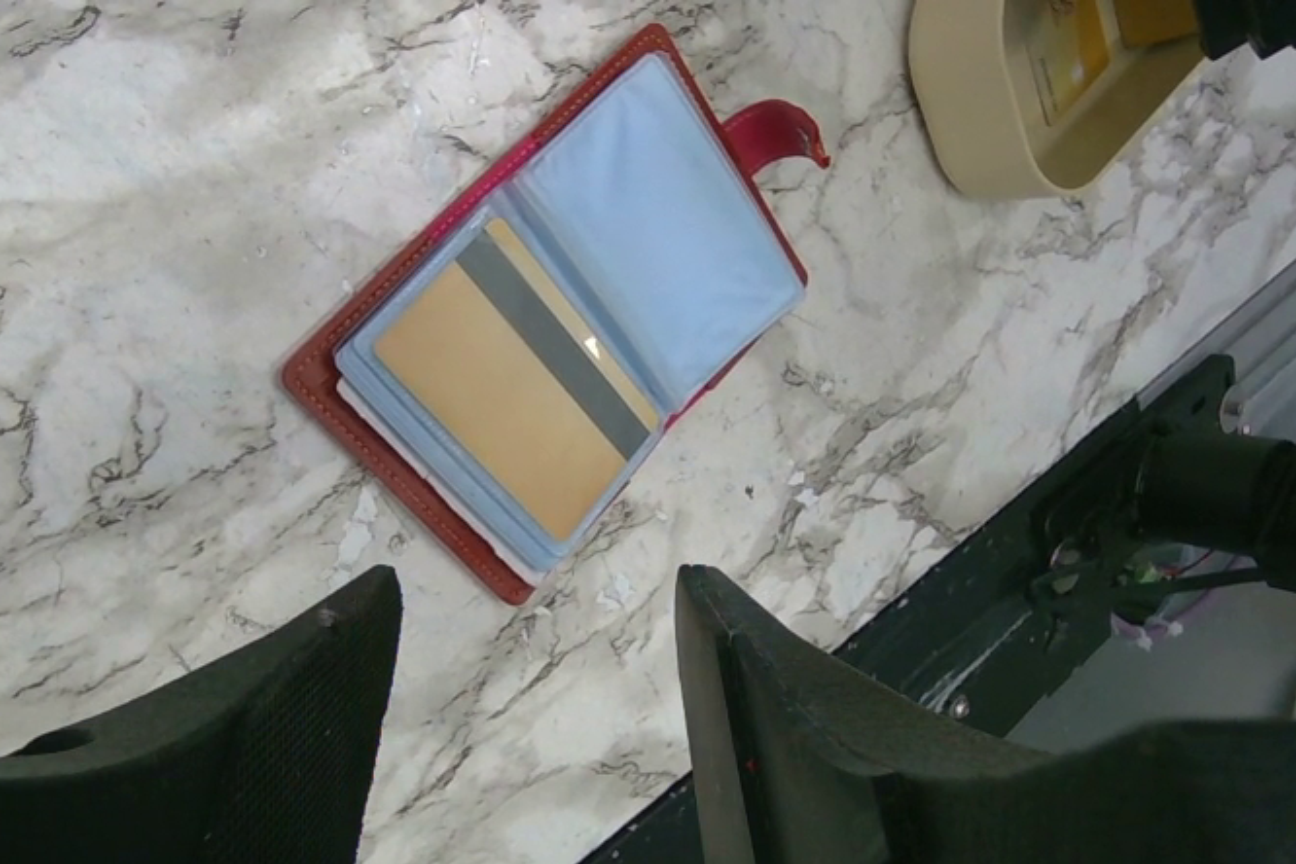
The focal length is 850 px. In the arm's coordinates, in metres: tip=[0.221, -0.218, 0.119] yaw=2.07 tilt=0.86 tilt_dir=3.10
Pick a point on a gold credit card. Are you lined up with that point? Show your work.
Gold credit card: at (493, 351)
Spot straight below the gripper: (350, 488)
Error right in the picture ≈ 0.038 m
Error up in the picture ≈ 0.038 m
Picture right, in the arm's axes = (cos(yaw), sin(yaw)) = (cos(2.07), sin(2.07)) = (-0.479, 0.878)
Picture up, in the arm's axes = (-sin(yaw), cos(yaw)) = (-0.878, -0.479)
Move = error right · picture right + error up · picture up = 0.038 · (-0.479, 0.878) + 0.038 · (-0.878, -0.479) = (-0.052, 0.015) m
New position = tip + move = (0.221, -0.218) + (-0.052, 0.015) = (0.169, -0.203) m
Length of the move = √((-0.052)² + 0.015²) = 0.054 m
Lined up (within 0.02 m)? 0.054 ≥ 0.02, so no
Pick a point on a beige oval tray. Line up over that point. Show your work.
Beige oval tray: at (1008, 156)
Spot straight below the gripper: (350, 488)
Error right in the picture ≈ 0.241 m
Error up in the picture ≈ 0.110 m
Picture right, in the arm's axes = (cos(yaw), sin(yaw)) = (cos(2.07), sin(2.07)) = (-0.479, 0.878)
Picture up, in the arm's axes = (-sin(yaw), cos(yaw)) = (-0.878, -0.479)
Move = error right · picture right + error up · picture up = 0.241 · (-0.479, 0.878) + 0.110 · (-0.878, -0.479) = (-0.212, 0.159) m
New position = tip + move = (0.221, -0.218) + (-0.212, 0.159) = (0.009, -0.059) m
Length of the move = √((-0.212)² + 0.159²) = 0.265 m
Lined up to begin with (within 0.02 m)? 0.265 ≥ 0.02, so no
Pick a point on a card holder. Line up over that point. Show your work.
Card holder: at (619, 213)
Spot straight below the gripper: (350, 488)
Error right in the picture ≈ 0.080 m
Error up in the picture ≈ 0.080 m
Picture right, in the arm's axes = (cos(yaw), sin(yaw)) = (cos(2.07), sin(2.07)) = (-0.479, 0.878)
Picture up, in the arm's axes = (-sin(yaw), cos(yaw)) = (-0.878, -0.479)
Move = error right · picture right + error up · picture up = 0.080 · (-0.479, 0.878) + 0.080 · (-0.878, -0.479) = (-0.109, 0.032) m
New position = tip + move = (0.221, -0.218) + (-0.109, 0.032) = (0.112, -0.186) m
Length of the move = √((-0.109)² + 0.032²) = 0.114 m
Lined up to begin with (within 0.02 m)? 0.114 ≥ 0.02, so no
